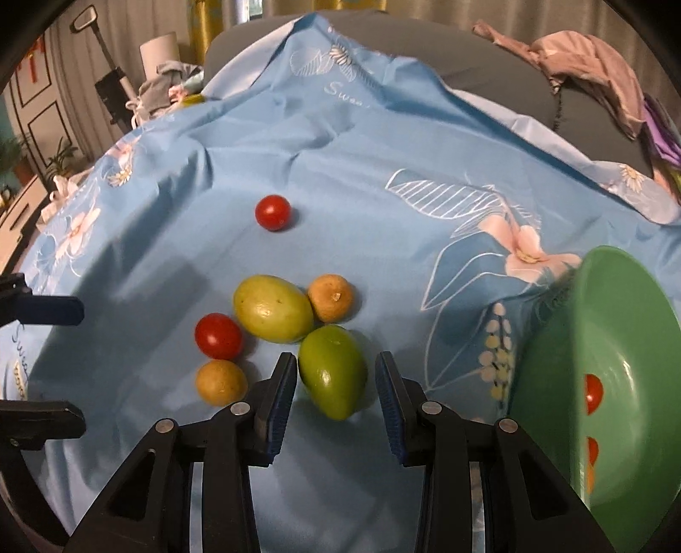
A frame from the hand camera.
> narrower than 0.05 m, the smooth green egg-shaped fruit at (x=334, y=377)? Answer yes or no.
Yes.
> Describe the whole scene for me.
Several small red, tan and green fruit-like items lie on a pale blue cloth printed with flowers, with a green container on the right. Black gripper fingers reach in from the bottom and left edges. Behind the cloth are a dark grey padded surface, some heaped clothes and curtains.
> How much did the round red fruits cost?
The photo can't tell me that.
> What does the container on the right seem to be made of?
It looks like plastic.
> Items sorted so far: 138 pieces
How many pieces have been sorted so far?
138 pieces
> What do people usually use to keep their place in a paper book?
A bookmark
